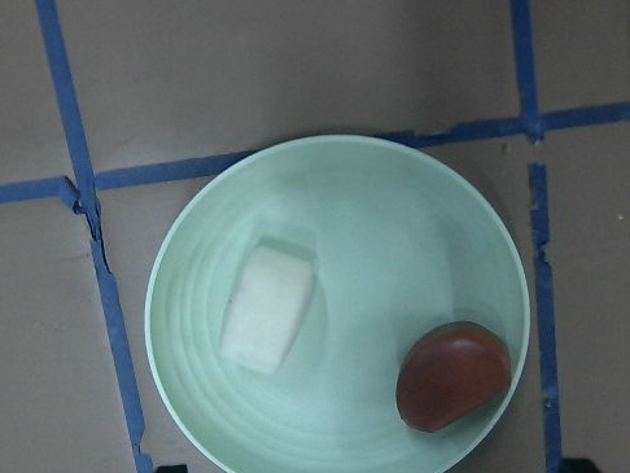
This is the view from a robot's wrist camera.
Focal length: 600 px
### How far back from the lens is the spot at (183, 191)? Use cm. Tell me briefly.
About 32.4 centimeters from the camera.

### Guess how far the spot at (599, 372) is from the lens. Use cm. Tell me briefly.
Maybe 34.6 centimeters.

### Along the viewing direction, how far away is the spot at (486, 222)? Use cm. Answer in a sentence.
Its depth is about 30.7 centimeters.

